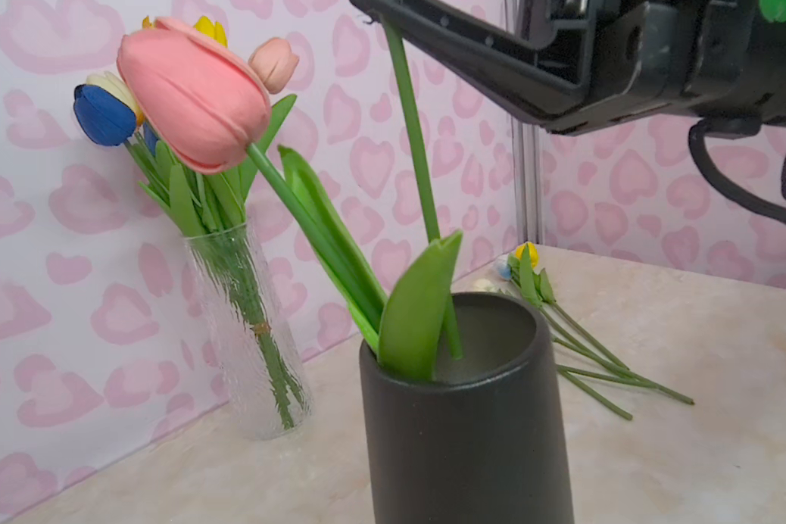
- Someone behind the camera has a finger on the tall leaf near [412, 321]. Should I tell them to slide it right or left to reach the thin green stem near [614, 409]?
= right
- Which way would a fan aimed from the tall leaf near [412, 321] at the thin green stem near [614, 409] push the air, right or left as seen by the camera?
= right
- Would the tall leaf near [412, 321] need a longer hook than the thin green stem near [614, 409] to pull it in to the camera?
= no
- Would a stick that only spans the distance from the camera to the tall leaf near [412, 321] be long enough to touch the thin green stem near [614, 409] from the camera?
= no
